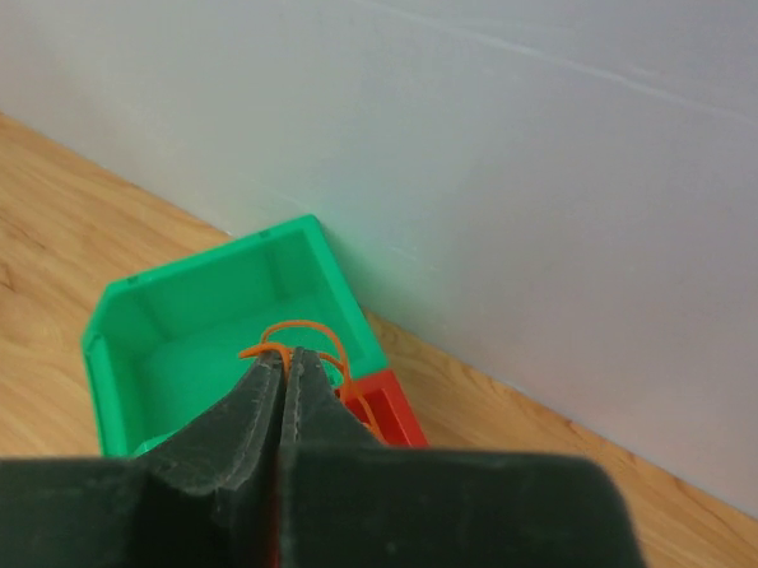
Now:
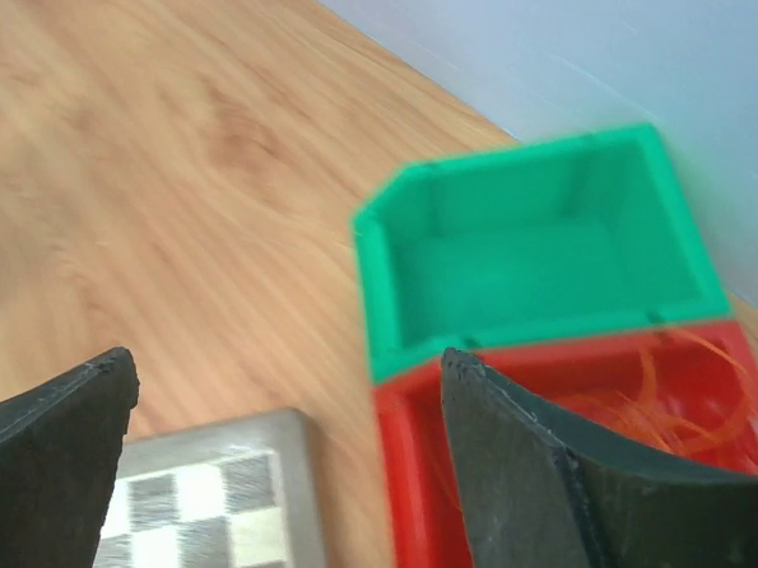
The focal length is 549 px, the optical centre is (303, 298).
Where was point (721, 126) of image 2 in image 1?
[351, 211]
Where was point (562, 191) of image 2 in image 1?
[265, 280]
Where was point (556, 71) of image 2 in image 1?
[235, 181]
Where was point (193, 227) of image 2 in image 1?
out of view
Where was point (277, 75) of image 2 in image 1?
[12, 211]
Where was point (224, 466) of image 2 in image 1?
out of view
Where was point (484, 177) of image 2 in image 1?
[185, 282]
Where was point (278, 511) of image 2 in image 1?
out of view
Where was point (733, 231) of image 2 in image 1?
[398, 290]
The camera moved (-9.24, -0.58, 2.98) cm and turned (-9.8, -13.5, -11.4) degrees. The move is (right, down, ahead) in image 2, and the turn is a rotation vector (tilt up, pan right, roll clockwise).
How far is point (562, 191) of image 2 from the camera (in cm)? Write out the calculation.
Match in image 1: (265, 280)
Lens distortion: small
Corrected for the turn = (265, 280) rotated by (9.8, 13.5, 11.4) degrees = (409, 190)
Shift in x = 409 - 562 = -153 px
Pixels from centre = 409 - 303 = 106 px
Depth = (focal length × move right - pixels from centre × move ahead) / shift = (549 × (-9.24) - 106 × 2.98) / (-153) = (-5072.76 - 315.88) / (-153) = -5388.64 / (-153) = 35.2 cm
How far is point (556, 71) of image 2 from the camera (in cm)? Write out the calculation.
Match in image 1: (235, 181)
Lens distortion: small
Corrected for the turn = (235, 181) rotated by (9.8, 13.5, 11.4) degrees = (400, 79)
Shift in x = 400 - 556 = -156 px
Pixels from centre = 400 - 303 = 97 px
Depth = (focal length × move right - pixels from centre × move ahead) / shift = (549 × (-9.24) - 97 × 2.98) / (-156) = (-5072.76 - 289.06) / (-156) = -5361.82 / (-156) = 34.4 cm
